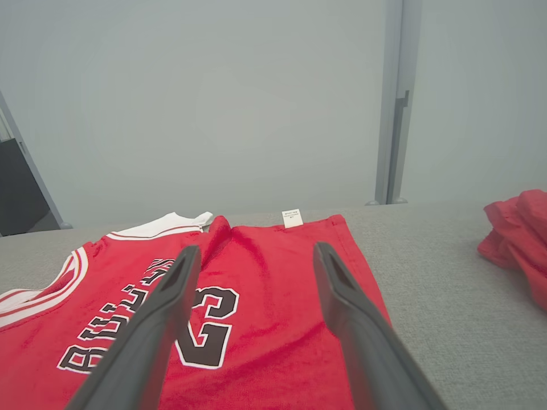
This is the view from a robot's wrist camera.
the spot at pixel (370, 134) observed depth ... 70cm
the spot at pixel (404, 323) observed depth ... 23cm
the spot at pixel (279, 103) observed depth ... 68cm
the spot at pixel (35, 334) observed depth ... 24cm
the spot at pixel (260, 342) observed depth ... 22cm
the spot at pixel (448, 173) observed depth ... 72cm
